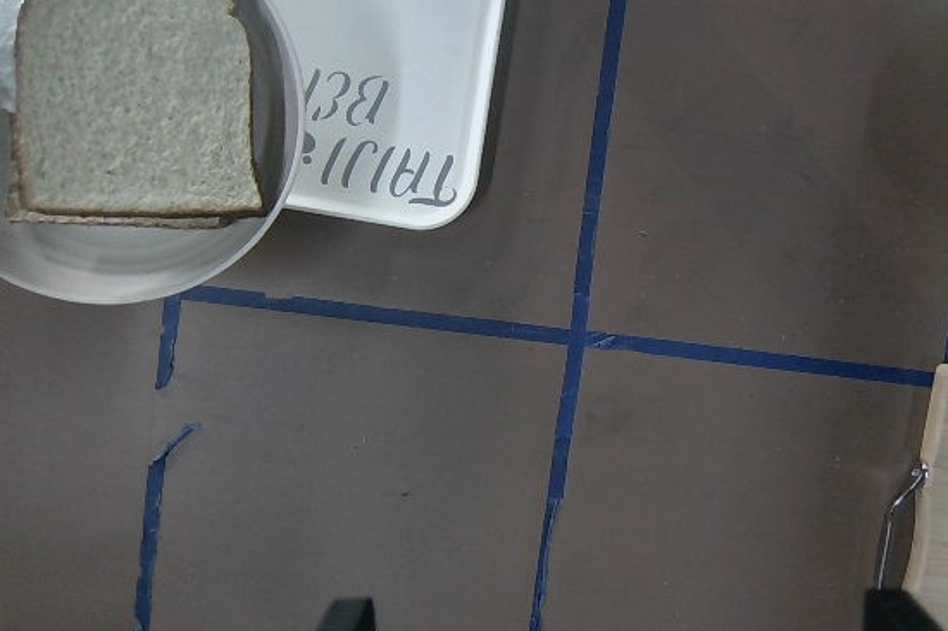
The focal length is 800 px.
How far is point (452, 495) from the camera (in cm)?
49.4
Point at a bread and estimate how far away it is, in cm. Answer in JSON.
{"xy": [131, 123], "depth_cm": 36.6}
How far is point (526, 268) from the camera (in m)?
0.486
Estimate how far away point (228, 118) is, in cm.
37.1
